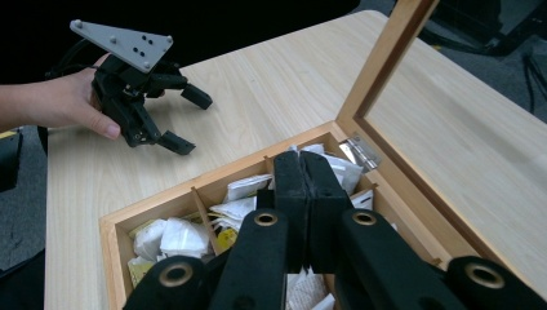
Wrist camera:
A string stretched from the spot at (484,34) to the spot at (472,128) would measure 1584 millimeters.
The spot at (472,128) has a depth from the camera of 359 millimeters.
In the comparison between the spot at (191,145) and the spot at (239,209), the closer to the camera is the spot at (239,209).
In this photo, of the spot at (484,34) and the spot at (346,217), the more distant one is the spot at (484,34).
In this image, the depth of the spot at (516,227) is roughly 282 millimeters.
